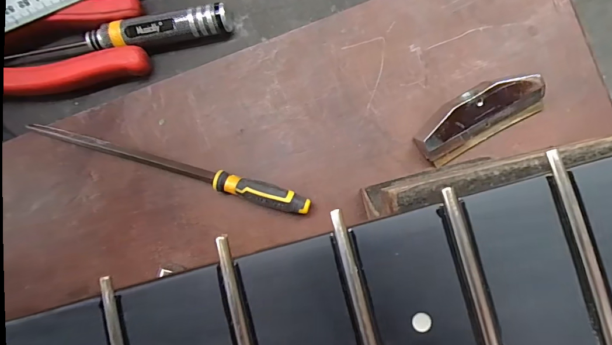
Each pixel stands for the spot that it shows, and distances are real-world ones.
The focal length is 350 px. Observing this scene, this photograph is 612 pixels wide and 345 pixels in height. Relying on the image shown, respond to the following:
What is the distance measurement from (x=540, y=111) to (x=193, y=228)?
0.193 meters

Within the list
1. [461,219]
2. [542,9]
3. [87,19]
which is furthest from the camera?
[87,19]

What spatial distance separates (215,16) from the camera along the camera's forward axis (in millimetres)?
208

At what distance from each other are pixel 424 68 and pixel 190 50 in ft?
0.469

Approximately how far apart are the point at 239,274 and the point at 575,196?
0.076m

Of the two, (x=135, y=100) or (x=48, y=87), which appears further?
(x=48, y=87)

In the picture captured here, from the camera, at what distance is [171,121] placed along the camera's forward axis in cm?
19.7

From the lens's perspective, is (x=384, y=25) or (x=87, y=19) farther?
(x=87, y=19)

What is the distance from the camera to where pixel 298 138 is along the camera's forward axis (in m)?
0.191

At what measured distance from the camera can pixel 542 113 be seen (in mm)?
181

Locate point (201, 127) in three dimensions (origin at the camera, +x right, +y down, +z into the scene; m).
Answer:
(-0.057, -0.025, 0.195)

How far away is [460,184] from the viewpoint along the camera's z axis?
3.62 inches

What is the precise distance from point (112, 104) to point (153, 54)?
4.5 cm

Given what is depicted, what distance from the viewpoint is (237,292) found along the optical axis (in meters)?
0.080

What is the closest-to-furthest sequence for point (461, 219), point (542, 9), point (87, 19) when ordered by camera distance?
point (461, 219) < point (542, 9) < point (87, 19)

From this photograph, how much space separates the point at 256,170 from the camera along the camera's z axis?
0.613 ft

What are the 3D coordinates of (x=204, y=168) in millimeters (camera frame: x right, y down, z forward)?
(-54, -2, 189)

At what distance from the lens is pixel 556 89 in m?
0.181

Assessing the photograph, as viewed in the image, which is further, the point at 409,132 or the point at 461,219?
the point at 409,132

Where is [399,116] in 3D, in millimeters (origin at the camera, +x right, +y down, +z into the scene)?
(49, -29, 187)

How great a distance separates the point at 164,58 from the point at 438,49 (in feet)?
0.539

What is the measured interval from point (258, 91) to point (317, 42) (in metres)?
0.041

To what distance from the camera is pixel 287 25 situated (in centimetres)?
22.0
